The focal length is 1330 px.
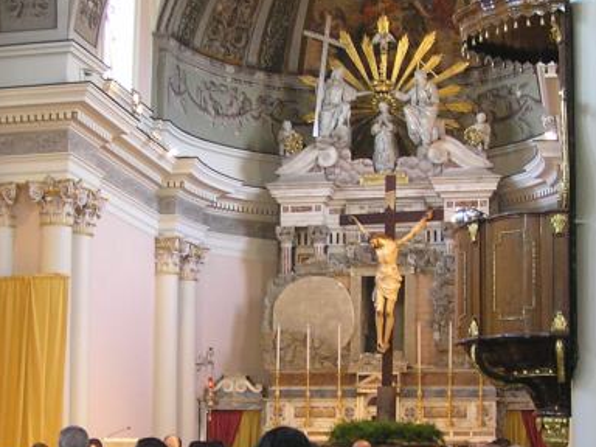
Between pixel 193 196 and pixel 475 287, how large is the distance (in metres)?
13.4

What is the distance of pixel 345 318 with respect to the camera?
74.7 ft

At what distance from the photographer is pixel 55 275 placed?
57.7ft

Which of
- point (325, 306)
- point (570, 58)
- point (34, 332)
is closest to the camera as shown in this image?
point (570, 58)

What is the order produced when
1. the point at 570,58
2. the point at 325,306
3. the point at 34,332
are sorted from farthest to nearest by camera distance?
the point at 325,306 → the point at 34,332 → the point at 570,58

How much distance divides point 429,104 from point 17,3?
26.3 feet

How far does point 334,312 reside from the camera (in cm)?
2289

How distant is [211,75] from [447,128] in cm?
440

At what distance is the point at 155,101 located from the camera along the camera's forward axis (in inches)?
893

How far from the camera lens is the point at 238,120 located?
81.3ft

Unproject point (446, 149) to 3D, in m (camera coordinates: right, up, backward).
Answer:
(2.57, 1.28, -23.15)

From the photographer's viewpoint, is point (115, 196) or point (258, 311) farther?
point (258, 311)

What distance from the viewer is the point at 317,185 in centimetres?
2357

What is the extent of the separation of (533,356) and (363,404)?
12.8 meters

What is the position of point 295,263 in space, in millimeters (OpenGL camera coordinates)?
(-42, -705, -23678)

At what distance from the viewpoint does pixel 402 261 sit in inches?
890

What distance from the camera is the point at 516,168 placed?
23.6m

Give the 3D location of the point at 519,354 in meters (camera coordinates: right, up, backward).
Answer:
(1.59, -0.94, -9.56)

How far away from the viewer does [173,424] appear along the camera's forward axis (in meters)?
21.9

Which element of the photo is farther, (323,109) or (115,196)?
(323,109)

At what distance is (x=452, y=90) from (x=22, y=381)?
33.9 feet

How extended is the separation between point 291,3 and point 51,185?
8558 mm

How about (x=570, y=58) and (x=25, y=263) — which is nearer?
(x=570, y=58)
